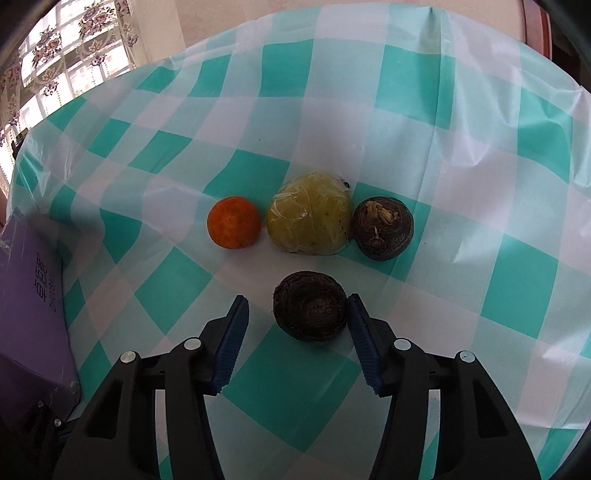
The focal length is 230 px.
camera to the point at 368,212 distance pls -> Maybe 0.131 metres.
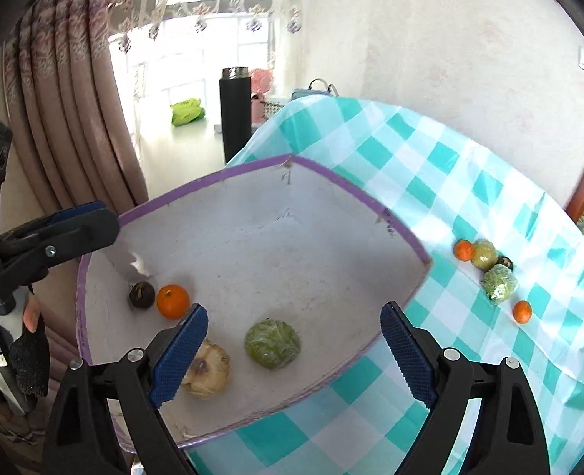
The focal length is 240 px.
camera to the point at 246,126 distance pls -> Maybe 0.443 metres.
